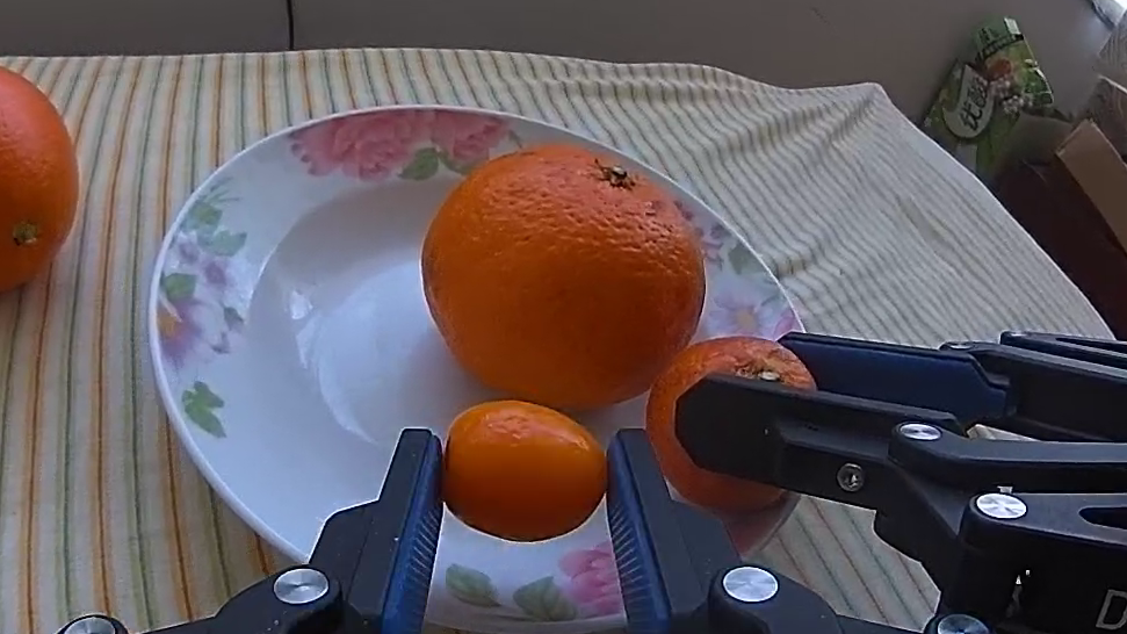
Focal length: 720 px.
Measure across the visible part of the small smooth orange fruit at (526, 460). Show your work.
Physical size ≈ 2.2 cm
Edge pixels: (511, 538), (538, 405)
Size in pixels = √((538 − 511)² + (538 − 405)²) = 136 px
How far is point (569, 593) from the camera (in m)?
0.126
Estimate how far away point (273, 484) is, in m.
0.130
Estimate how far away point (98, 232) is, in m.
0.200
